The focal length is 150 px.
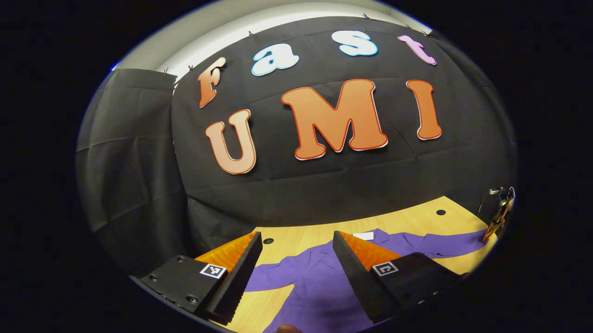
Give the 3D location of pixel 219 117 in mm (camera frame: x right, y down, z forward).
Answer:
(-421, -328, 689)

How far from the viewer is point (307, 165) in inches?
25.05

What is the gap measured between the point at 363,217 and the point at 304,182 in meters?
0.381

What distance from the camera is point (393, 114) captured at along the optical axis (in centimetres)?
46.5

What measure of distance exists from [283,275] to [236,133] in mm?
742

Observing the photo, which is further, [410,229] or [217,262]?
[410,229]

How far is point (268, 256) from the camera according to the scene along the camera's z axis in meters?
0.529

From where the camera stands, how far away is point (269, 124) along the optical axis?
0.620 metres

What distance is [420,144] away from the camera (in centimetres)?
46.4

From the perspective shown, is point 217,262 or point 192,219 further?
point 192,219

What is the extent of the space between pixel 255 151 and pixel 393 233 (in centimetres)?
75.2

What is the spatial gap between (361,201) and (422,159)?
374mm

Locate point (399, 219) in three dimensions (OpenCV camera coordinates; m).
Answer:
(0.496, 0.272, 0.552)

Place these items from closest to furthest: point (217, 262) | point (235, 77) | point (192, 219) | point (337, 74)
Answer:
point (217, 262)
point (337, 74)
point (235, 77)
point (192, 219)

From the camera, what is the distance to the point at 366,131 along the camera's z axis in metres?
0.514

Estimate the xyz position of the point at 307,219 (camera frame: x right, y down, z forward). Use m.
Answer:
(0.061, 0.296, 0.735)

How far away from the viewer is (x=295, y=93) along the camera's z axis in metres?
0.541

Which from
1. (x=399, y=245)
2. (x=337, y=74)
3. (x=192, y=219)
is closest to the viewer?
(x=399, y=245)

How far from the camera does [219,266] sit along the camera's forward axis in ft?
0.238

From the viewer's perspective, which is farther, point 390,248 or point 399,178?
point 399,178

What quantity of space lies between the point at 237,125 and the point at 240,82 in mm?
273

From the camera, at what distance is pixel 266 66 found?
552 millimetres

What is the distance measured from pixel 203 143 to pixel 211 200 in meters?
0.418
